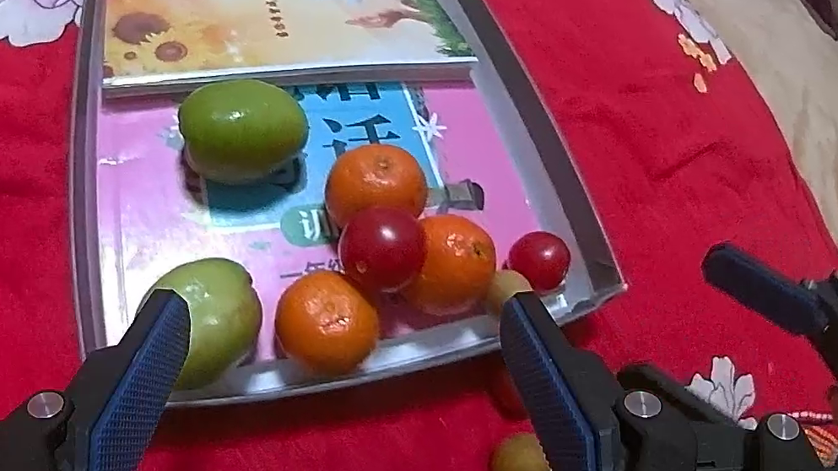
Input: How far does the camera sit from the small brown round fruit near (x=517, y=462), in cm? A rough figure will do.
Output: Roughly 18 cm.
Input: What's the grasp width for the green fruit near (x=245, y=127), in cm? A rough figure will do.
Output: Maybe 5 cm.
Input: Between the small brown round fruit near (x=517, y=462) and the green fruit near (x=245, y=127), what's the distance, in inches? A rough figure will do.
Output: They're about 7 in apart.
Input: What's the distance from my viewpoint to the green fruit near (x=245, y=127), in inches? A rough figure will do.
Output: Approximately 8 in.
